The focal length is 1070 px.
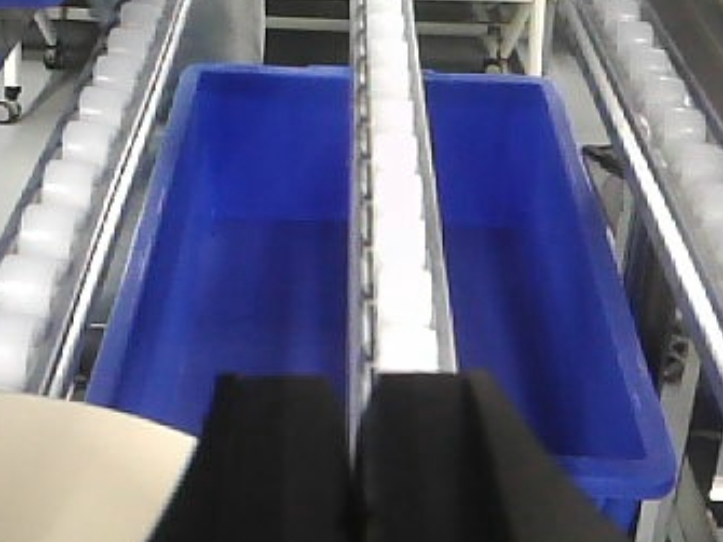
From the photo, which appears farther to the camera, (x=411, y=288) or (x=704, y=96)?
(x=704, y=96)

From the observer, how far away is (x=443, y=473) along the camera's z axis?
97 millimetres

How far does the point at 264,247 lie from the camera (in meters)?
0.973

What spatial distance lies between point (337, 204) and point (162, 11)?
402 millimetres

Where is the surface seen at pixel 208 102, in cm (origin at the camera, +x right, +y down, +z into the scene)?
(-13.7, -15.1, 94.7)

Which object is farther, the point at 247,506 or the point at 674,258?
the point at 674,258

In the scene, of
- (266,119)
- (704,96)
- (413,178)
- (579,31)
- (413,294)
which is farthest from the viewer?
(266,119)

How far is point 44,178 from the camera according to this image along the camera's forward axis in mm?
468

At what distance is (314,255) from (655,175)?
49.0cm

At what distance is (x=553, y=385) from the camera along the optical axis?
84.4 cm

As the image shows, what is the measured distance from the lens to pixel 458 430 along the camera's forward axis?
103mm

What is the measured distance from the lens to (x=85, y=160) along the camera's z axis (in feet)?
1.575

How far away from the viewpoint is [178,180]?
2.872 feet

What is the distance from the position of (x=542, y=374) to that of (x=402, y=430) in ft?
2.543

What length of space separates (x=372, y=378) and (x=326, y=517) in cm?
28.8

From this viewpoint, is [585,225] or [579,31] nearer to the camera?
[579,31]

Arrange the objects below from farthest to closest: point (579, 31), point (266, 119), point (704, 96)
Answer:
point (266, 119) > point (579, 31) > point (704, 96)

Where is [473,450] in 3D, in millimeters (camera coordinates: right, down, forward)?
(10, 16, 100)

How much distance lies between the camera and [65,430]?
261mm

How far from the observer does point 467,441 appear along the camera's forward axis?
101 mm

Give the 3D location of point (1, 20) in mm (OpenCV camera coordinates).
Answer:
(-188, -131, 548)

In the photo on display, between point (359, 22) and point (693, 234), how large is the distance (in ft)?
0.933

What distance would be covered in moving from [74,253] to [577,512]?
37.8 cm
